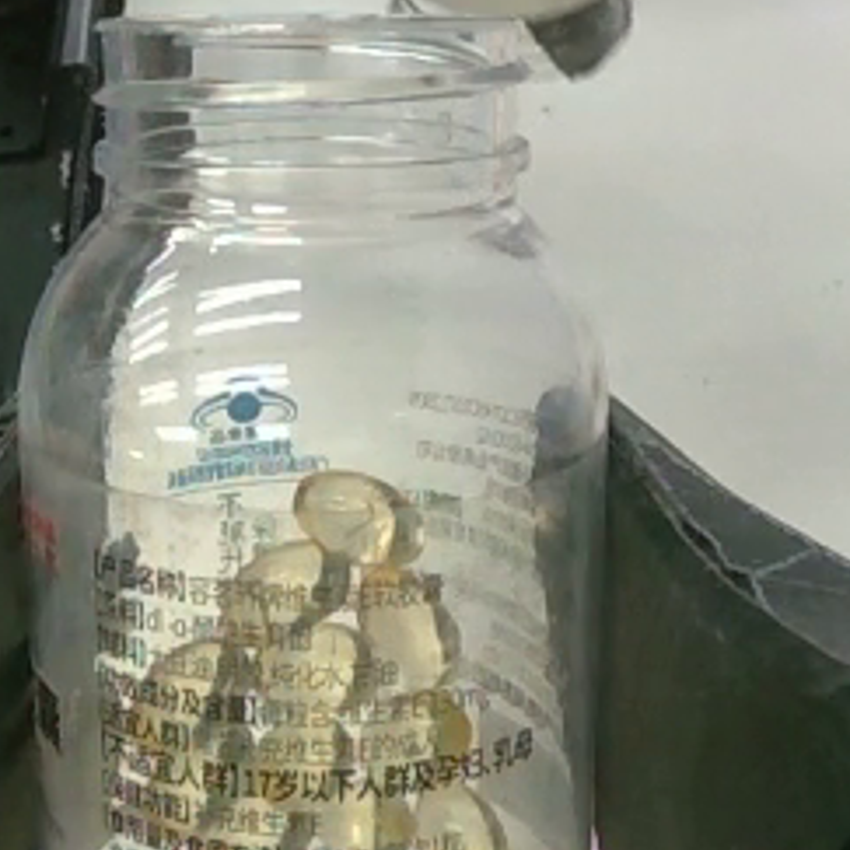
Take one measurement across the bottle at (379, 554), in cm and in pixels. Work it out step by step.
Physical size: about 4.7 cm
Edge pixels: (33, 554), (599, 554)
Apparent size = 599 - 33 = 566 px
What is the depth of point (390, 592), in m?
0.099
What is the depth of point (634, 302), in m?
0.479
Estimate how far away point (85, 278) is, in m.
0.111
